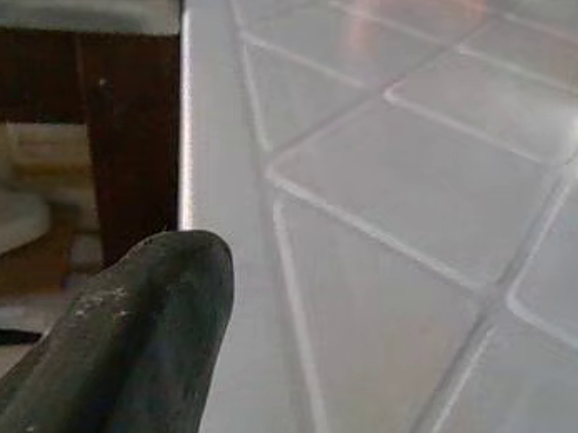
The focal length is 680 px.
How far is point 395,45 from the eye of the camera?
1.320 feet

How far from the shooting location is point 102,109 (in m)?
0.472

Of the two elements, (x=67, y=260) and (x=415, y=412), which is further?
(x=67, y=260)

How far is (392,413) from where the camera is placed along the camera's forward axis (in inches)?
6.47

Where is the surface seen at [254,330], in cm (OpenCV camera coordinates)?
(-0.9, 3.1, 18.8)

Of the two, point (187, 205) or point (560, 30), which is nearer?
point (187, 205)

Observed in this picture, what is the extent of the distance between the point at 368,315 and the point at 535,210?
9.7 cm

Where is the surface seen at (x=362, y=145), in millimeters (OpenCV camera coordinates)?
(32, -30, 288)

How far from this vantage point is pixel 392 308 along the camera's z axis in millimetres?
198

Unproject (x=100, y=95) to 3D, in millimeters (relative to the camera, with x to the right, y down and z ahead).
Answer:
(-122, -79, 465)

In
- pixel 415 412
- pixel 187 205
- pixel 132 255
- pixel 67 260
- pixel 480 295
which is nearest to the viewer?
pixel 132 255

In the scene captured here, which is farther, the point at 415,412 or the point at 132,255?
the point at 415,412

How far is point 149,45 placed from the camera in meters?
0.444

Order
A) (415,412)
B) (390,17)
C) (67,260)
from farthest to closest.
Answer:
(67,260), (390,17), (415,412)

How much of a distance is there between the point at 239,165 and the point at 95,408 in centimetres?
20.6

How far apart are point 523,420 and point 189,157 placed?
0.162 metres

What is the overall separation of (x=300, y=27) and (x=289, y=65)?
0.067 m

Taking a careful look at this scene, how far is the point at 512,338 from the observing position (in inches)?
7.47

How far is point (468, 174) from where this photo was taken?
0.897ft

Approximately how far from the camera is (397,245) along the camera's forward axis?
0.743 ft

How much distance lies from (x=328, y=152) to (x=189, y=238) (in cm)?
19.0

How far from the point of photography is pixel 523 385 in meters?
0.174

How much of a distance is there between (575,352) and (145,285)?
0.150m
